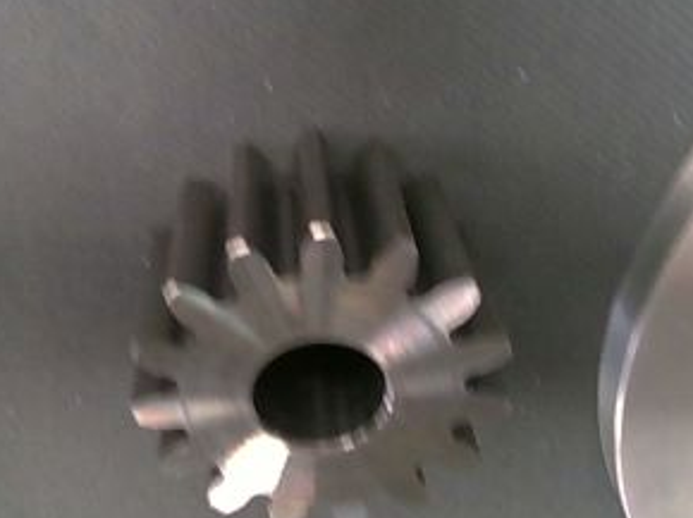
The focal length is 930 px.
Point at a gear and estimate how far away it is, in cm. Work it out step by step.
Pixel: (314, 342)
Opposite edges: (134, 409), (467, 263)
Apparent span = √((467 - 134)² + (409 - 263)²) = 364 px
True span ≈ 4.2 cm
Depth = focal length × true span / apparent span = 930 × 4.2 / 364 = 10.7 cm
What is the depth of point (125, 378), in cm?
13.1
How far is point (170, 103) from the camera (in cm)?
11.2
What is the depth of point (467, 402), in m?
0.103
